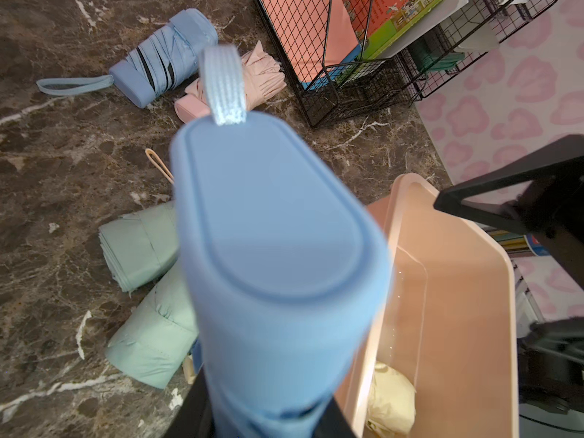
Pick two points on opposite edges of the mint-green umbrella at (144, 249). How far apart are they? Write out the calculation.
Physical size ~ 6.8 cm
Endpoints: (134, 213), (153, 279)
Size in pixels = sqrt((153 - 134)**2 + (279 - 213)**2) = 69 px
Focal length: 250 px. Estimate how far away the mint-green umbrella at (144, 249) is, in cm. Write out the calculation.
Distance = focal length * physical size / size in pixels = 250 * 6.8 / 69 = 24.6 cm
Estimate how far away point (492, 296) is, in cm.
32.9
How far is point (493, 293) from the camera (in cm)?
33.0
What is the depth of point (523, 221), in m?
0.169
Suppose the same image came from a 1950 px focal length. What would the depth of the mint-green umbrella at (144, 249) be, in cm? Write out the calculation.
Distance = focal length * physical size / size in pixels = 1950 * 6.8 / 69 = 192.2 cm
